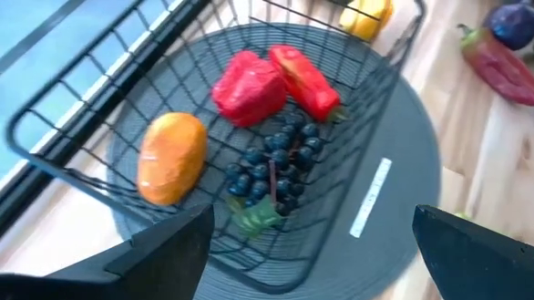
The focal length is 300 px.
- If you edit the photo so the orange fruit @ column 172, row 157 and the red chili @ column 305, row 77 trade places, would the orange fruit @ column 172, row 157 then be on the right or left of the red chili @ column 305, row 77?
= right
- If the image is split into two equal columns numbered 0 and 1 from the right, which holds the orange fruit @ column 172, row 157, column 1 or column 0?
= column 1
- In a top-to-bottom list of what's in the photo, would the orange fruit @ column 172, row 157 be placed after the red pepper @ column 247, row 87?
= yes
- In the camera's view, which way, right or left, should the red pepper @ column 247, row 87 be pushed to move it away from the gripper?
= left
